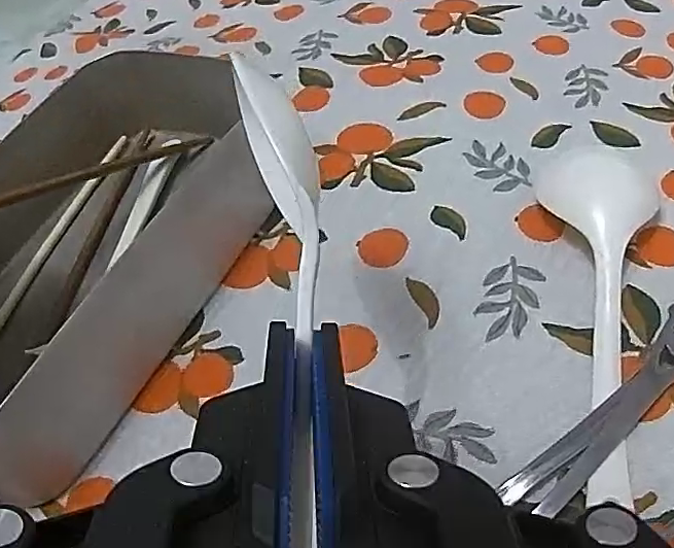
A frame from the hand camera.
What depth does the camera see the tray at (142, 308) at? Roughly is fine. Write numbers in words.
two hundred twenty-three millimetres
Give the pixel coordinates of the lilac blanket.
not visible
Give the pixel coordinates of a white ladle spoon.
(600, 205)
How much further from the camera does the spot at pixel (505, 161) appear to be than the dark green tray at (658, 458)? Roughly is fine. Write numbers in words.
not in frame
